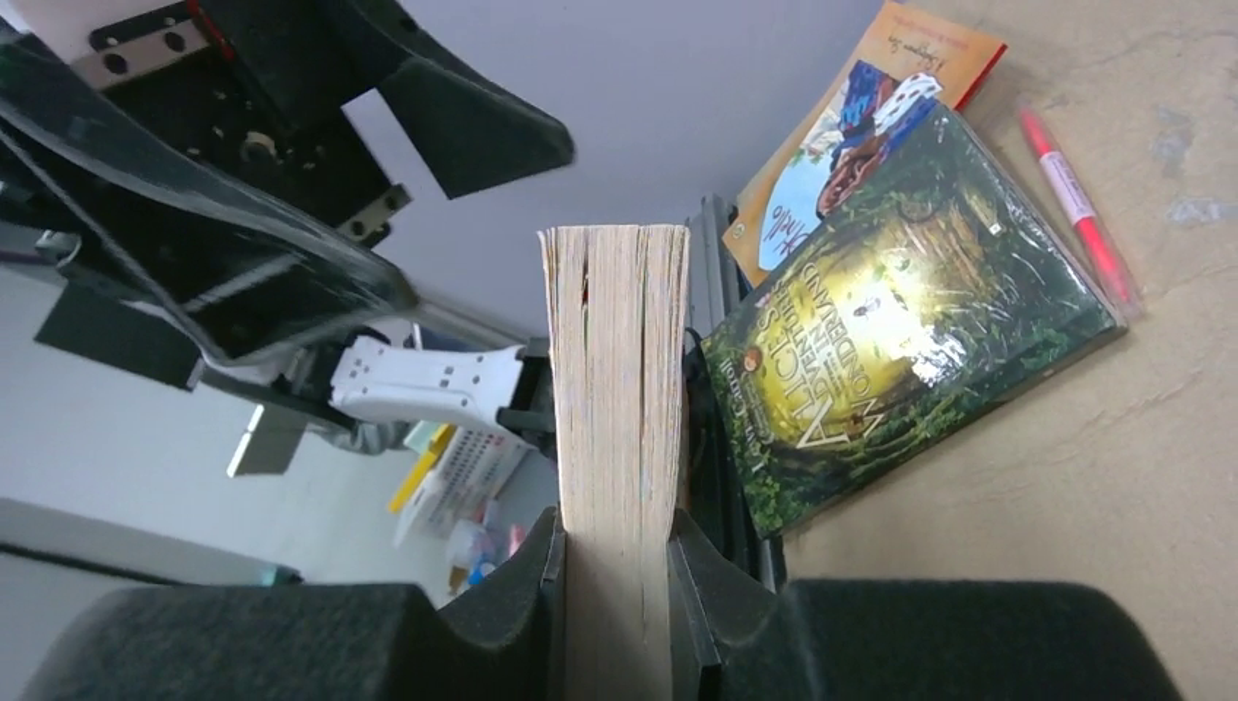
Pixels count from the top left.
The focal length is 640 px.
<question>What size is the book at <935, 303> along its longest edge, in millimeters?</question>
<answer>About 216 mm.</answer>
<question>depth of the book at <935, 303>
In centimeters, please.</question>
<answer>About 31.0 cm.</answer>
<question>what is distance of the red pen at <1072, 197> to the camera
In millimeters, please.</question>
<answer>About 283 mm.</answer>
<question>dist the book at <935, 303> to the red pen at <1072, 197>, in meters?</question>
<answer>About 0.073 m.</answer>
